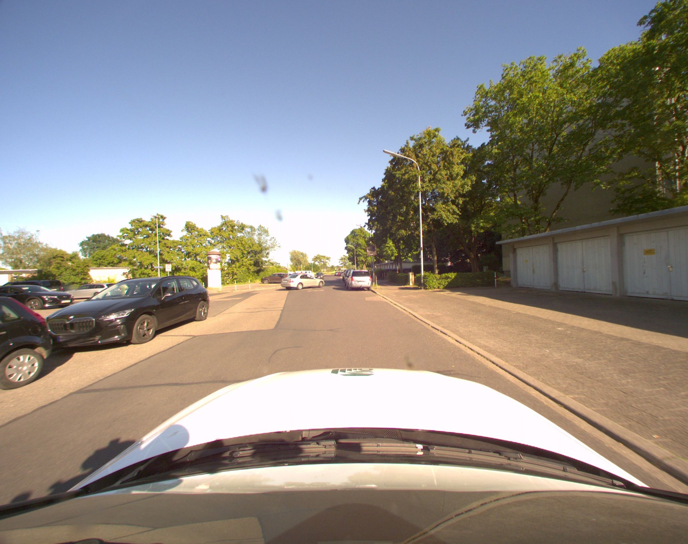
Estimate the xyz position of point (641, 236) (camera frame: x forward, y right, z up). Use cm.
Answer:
(893, 1017, 116)

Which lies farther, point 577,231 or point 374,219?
point 374,219

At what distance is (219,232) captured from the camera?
120 feet

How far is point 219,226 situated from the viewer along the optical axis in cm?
3613

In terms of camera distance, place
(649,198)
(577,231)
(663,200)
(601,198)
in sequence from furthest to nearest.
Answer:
1. (601,198)
2. (649,198)
3. (663,200)
4. (577,231)

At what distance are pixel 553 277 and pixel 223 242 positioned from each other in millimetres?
37196

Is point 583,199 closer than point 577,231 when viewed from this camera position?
No

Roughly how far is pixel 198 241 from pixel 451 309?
35.3 meters

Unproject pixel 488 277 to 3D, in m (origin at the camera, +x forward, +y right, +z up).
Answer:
(16.57, 8.97, -0.44)

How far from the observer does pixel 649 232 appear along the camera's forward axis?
28.7 ft

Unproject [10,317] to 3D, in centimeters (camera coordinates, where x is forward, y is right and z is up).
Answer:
(384, -505, -69)

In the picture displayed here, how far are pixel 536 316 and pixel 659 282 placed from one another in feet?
19.0

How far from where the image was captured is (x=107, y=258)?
7437cm

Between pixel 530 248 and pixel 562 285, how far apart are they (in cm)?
277

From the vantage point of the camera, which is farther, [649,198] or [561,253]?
[649,198]

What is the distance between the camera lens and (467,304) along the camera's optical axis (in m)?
9.26

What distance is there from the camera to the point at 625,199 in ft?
64.5

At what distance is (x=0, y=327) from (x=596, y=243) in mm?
16709

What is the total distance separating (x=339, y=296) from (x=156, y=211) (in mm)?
30693

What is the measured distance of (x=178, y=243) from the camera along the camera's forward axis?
34.2m

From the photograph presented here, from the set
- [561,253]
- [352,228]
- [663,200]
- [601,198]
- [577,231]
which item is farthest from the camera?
[352,228]

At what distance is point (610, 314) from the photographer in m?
6.59

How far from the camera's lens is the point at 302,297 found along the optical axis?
14113 mm
